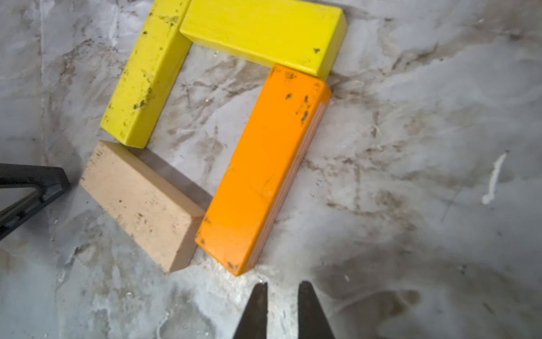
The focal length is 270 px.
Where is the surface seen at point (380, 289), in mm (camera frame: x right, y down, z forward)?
(43, 43, 108)

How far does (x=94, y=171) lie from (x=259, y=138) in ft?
0.369

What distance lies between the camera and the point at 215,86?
6.05 inches

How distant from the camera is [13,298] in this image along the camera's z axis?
0.708ft

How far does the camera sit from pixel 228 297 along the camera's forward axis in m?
0.137

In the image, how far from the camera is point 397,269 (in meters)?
0.106

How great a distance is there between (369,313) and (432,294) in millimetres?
24

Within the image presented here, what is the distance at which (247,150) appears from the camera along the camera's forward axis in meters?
0.125

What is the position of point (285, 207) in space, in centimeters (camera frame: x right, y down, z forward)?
(0.7, 1.6, 12.8)

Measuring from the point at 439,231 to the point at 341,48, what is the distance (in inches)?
3.31

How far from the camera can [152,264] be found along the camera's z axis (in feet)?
0.527

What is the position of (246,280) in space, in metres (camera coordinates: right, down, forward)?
(-0.011, 0.048, 0.134)

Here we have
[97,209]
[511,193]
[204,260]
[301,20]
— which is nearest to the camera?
[511,193]

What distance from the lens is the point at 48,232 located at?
8.14 inches

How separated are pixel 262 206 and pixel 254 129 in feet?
0.106

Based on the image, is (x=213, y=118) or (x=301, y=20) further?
(x=213, y=118)

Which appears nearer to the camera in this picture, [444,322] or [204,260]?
[444,322]

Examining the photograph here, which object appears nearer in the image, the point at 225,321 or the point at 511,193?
the point at 511,193

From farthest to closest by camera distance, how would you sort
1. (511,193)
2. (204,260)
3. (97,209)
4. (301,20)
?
(97,209) → (204,260) → (301,20) → (511,193)

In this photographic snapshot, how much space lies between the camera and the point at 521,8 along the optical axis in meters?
0.093

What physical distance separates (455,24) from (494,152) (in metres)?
0.051

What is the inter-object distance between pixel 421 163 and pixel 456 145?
14mm

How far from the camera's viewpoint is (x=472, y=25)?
0.100 metres
